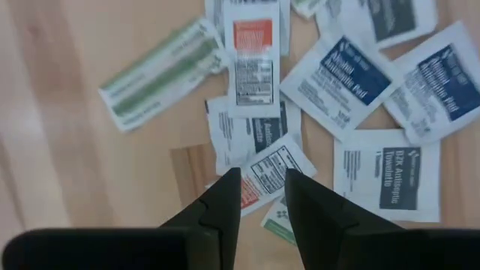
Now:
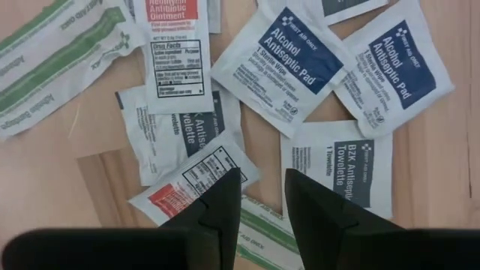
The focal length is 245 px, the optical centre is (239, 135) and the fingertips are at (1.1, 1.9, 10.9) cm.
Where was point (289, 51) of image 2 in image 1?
[345, 70]
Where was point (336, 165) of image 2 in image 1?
[384, 168]
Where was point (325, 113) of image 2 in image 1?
[375, 122]
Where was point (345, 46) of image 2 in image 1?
[394, 66]
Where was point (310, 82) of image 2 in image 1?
[361, 96]
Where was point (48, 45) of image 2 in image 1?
[161, 65]
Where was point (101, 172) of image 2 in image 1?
[186, 162]
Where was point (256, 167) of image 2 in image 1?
[313, 165]
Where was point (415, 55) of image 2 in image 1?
[463, 73]
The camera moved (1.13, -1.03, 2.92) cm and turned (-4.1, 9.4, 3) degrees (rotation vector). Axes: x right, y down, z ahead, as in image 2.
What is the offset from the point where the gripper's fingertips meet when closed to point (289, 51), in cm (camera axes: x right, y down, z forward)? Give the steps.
Same point in image 1: (345, 70)
Lens distortion: small
Without the rotation = (345, 70) rotated by (4.1, -9.4, -3) degrees = (298, 51)
Parallax in x = 298 - 289 = 9 px, too small to triangulate
Estimated depth ≈ 10.9 cm
Right of the camera = (x - centre x) · depth / focal length = (289 - 239) · 10.9 / 245 = 2.2 cm
Down from the camera = (y - centre y) · depth / focal length = (51 - 135) · 10.9 / 245 = -3.7 cm
From the fingertips = (right, down, depth) - fingertips = (2.2, -3.7, 10.9) - (1.1, 1.9, 10.9) = (1.1, -5.6, 0.0) cm
Between the fingers? no
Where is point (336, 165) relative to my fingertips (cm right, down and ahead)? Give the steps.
Same point in image 1: (384, 168)
Lens distortion: small
Without the rotation = (384, 168) rotated by (4.1, -9.4, -3) degrees = (334, 142)
Parallax in y = 142 - 165 = -23 px
Pixels from centre = 142 - 135 = 7 px
Depth = (focal length · move down - pixels from centre · move ahead) / parallax = (245 · (-1.03) - 7 · 2.92) / (-23) = (-252.35 - 20.44) / (-23) = -272.79 / (-23) = 11.9 cm
Right of the camera = (x - centre x) · depth / focal length = (336 - 239) · 11.9 / 245 = 4.7 cm
Down from the camera = (y - centre y) · depth / focal length = (165 - 135) · 11.9 / 245 = 1.5 cm
From the fingertips = (right, down, depth) - fingertips = (4.7, 1.5, 11.9) - (1.1, 1.9, 10.9) = (3.6, -0.4, 1.0) cm
Between the fingers? maybe
